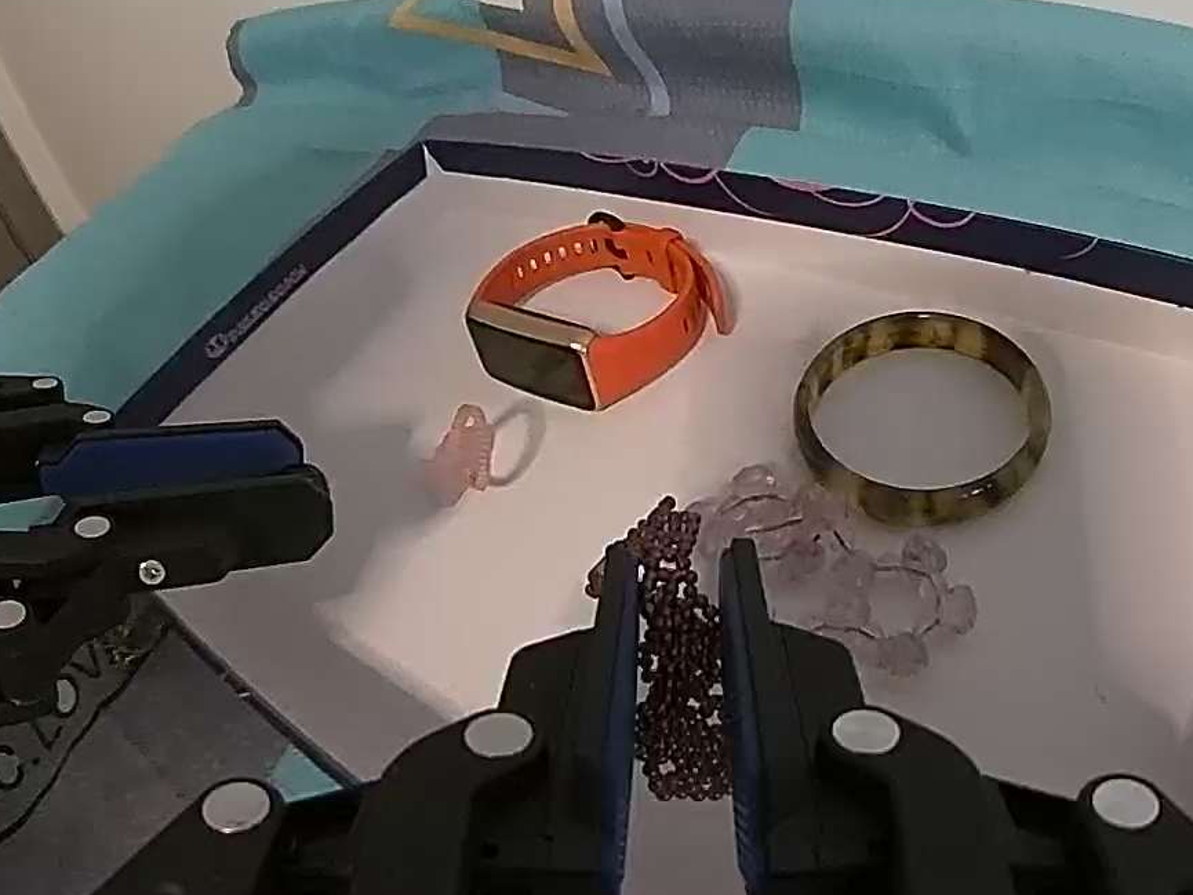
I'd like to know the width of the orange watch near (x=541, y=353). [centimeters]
It's about 6.7cm across.
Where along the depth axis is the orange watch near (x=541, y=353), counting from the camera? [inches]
Around 8.6in.
